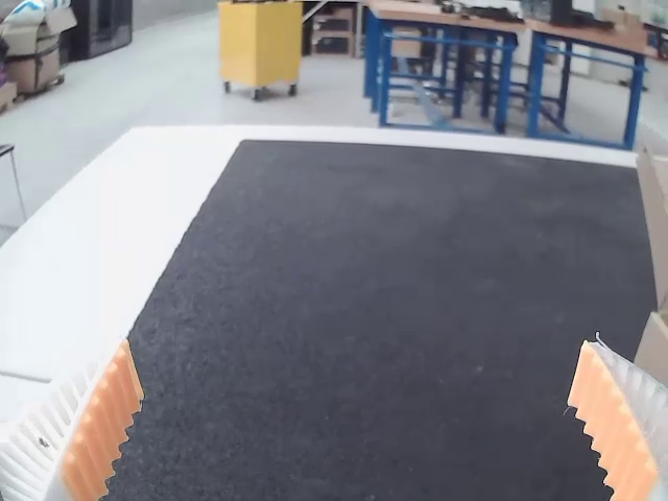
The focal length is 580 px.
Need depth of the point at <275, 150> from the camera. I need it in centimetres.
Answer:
89.8cm
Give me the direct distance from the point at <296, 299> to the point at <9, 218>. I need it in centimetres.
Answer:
244.8cm
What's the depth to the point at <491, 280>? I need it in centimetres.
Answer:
56.1cm
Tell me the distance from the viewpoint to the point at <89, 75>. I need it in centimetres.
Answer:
555.2cm
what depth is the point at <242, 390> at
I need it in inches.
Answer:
15.7in
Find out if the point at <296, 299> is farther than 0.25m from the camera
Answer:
Yes
